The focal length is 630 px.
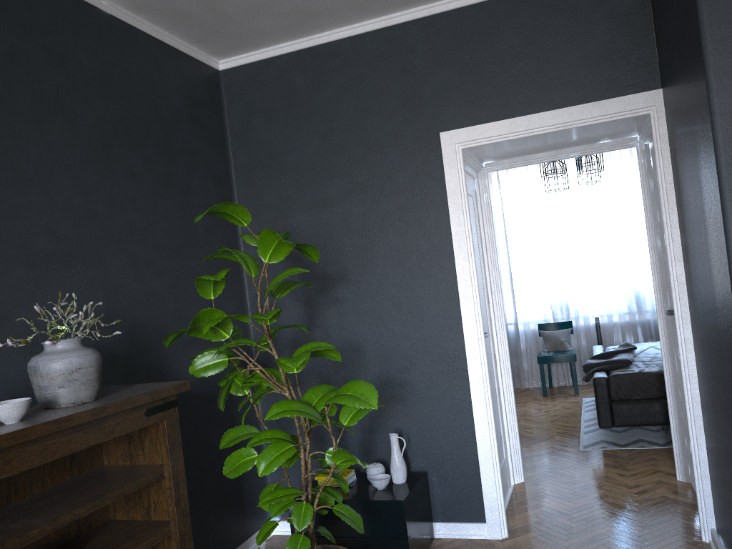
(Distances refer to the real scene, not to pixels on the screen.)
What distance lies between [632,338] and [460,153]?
16.2 ft

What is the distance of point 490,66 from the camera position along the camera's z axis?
3467 millimetres

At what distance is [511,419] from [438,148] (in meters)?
1.98

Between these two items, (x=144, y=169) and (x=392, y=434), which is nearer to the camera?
(x=144, y=169)

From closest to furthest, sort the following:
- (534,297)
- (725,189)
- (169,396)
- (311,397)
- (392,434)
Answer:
(725,189) < (169,396) < (311,397) < (392,434) < (534,297)

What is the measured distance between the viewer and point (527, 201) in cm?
785

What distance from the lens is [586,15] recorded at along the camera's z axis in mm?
3298

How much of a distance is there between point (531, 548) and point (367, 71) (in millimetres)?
2797

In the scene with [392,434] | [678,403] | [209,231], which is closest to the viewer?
[392,434]

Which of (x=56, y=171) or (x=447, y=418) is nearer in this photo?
(x=56, y=171)

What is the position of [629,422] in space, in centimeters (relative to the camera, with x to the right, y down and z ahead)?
(204, 107, 490)

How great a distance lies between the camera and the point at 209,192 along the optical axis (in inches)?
148

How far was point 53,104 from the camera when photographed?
2.71 m

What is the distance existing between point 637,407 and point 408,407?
2.21 meters

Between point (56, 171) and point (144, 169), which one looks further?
point (144, 169)

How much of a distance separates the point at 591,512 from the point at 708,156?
2326 mm

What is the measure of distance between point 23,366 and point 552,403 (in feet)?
18.4

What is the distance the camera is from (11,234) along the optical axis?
2.44 m

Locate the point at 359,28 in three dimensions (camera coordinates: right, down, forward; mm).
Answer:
(-35, -1497, 3701)

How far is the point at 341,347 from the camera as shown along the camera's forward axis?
381 centimetres

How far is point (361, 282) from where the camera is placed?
12.3 ft

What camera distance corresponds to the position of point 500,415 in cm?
424

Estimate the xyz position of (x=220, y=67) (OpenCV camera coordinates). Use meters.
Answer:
(-0.92, -1.38, 4.02)
